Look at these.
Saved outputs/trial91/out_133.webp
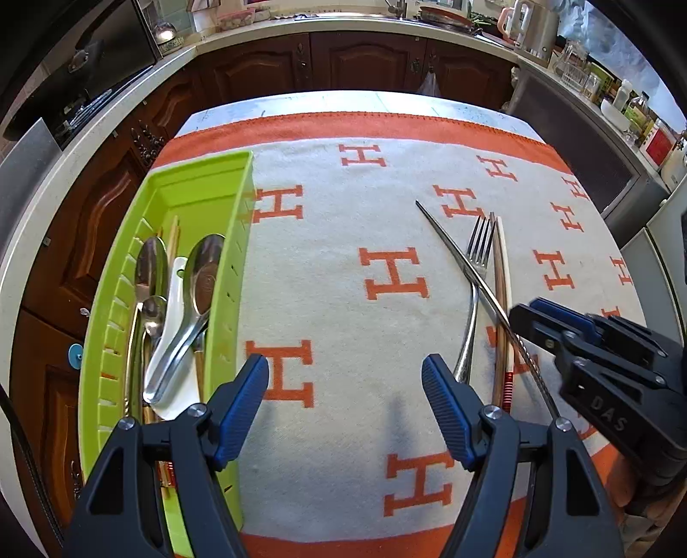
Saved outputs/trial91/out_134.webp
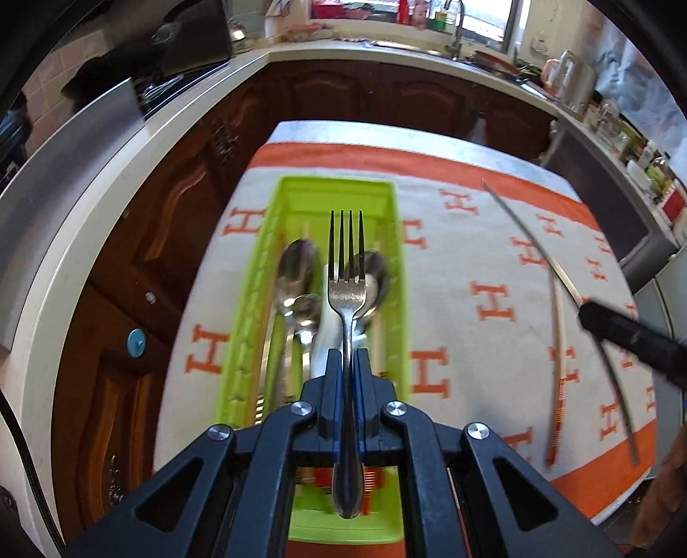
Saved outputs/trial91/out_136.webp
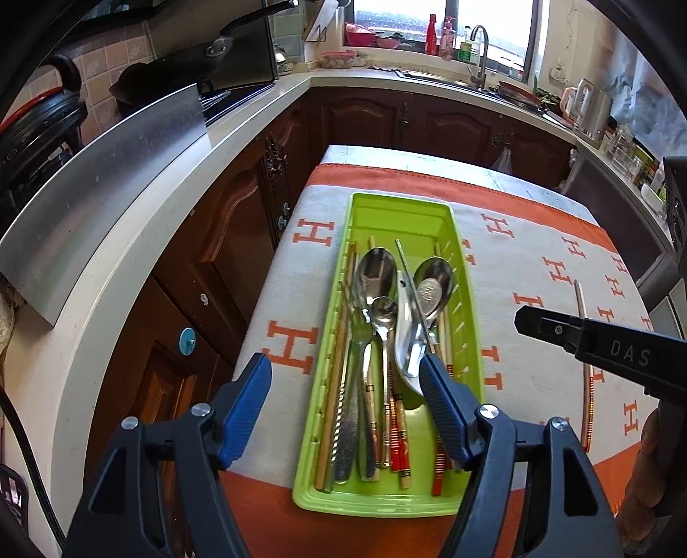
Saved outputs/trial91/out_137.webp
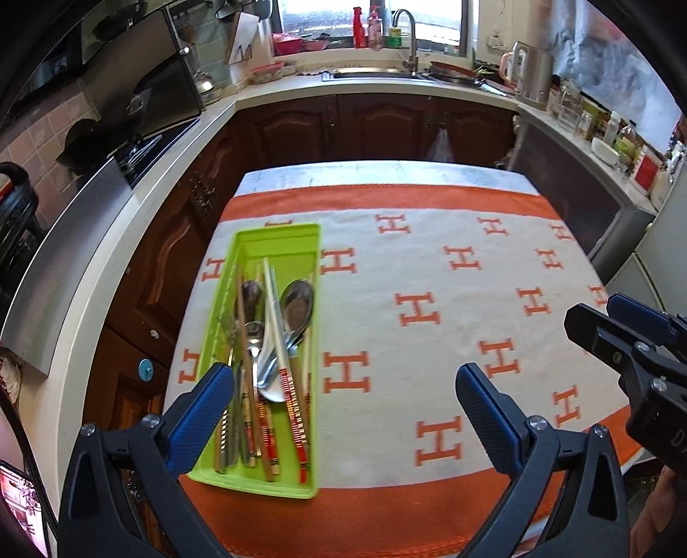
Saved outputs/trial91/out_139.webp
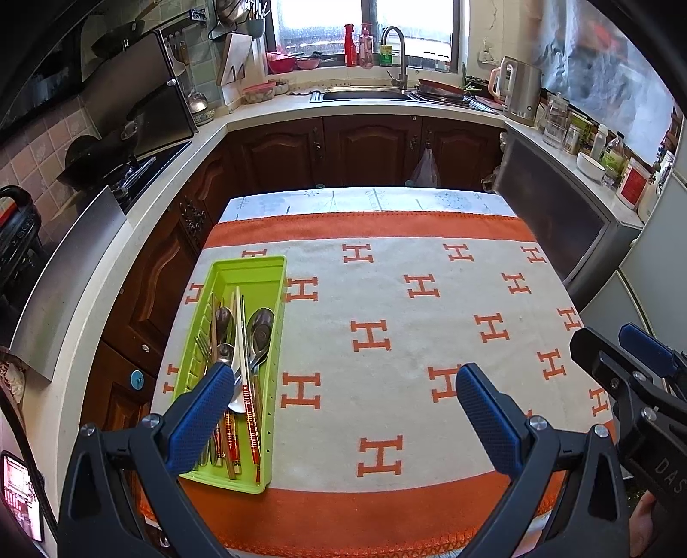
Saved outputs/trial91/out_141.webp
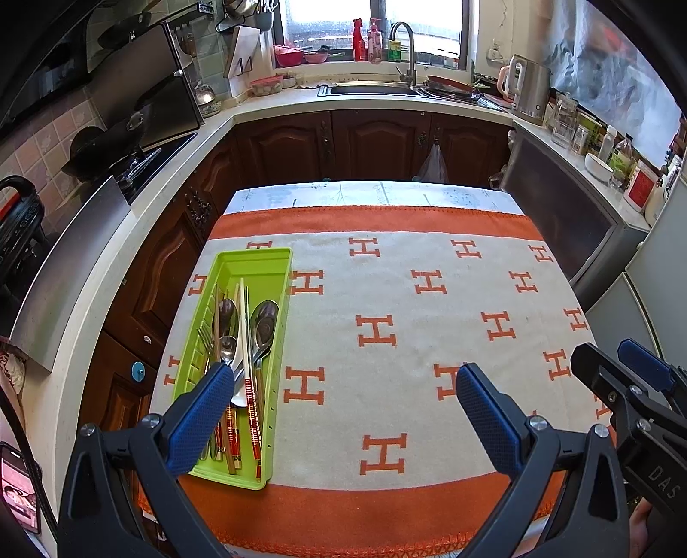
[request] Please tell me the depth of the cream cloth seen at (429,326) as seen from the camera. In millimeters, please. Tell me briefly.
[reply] Roughly 327 mm.
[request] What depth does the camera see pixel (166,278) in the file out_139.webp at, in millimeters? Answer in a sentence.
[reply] It's about 497 mm away.
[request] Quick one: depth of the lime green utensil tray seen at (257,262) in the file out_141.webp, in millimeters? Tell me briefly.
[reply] Roughly 372 mm.
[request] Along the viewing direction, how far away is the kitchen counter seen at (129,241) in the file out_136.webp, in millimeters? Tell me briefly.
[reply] Depth: 170 mm.
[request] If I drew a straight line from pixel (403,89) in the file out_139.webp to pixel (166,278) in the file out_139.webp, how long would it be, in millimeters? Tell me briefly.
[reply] Straight line: 1310 mm.
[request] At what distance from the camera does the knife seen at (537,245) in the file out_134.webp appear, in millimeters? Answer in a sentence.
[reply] It's roughly 286 mm from the lens.
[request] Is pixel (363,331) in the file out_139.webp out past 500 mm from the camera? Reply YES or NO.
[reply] NO
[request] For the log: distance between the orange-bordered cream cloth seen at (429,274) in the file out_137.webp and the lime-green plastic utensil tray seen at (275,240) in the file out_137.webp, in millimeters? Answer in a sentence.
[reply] They're about 207 mm apart.
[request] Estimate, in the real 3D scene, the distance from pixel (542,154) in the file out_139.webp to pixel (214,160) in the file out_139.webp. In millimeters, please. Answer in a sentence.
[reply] It's about 1089 mm.
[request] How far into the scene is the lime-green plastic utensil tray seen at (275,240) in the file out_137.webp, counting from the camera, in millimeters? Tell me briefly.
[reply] 341 mm.
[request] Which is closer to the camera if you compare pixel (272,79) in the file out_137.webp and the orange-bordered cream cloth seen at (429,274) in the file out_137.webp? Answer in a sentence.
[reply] That's the orange-bordered cream cloth seen at (429,274) in the file out_137.webp.
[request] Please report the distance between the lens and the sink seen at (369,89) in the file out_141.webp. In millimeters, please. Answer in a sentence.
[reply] I'd estimate 899 mm.
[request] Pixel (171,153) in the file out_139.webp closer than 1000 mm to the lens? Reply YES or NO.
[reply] YES
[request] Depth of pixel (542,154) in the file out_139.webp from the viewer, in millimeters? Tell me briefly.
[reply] 596 mm.
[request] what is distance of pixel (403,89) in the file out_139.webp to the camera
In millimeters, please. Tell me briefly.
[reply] Looks like 1012 mm.
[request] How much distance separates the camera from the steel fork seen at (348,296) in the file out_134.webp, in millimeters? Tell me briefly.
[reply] Maybe 147 mm.
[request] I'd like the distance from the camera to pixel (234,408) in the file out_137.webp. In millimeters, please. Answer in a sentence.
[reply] Its depth is about 234 mm.
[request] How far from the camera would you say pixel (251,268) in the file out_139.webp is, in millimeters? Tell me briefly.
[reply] 375 mm or so.
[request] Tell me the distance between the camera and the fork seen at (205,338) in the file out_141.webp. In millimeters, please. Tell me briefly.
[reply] Roughly 301 mm from the viewpoint.
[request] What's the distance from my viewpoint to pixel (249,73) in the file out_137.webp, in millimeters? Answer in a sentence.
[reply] Pixel (249,73) in the file out_137.webp sits about 835 mm away.
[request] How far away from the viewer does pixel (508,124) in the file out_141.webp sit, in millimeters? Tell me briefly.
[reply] 743 mm, roughly.
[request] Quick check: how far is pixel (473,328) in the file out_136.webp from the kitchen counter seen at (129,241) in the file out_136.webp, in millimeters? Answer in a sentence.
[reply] That's roughly 294 mm.
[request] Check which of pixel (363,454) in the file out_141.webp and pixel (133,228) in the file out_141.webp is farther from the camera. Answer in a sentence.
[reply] Pixel (133,228) in the file out_141.webp sits farther back.
